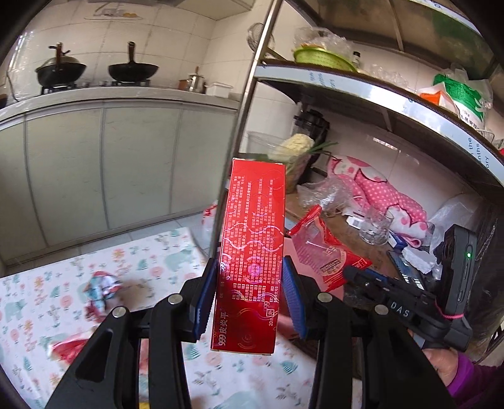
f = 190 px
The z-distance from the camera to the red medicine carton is 11.2 cm.
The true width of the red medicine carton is 3.9 cm.
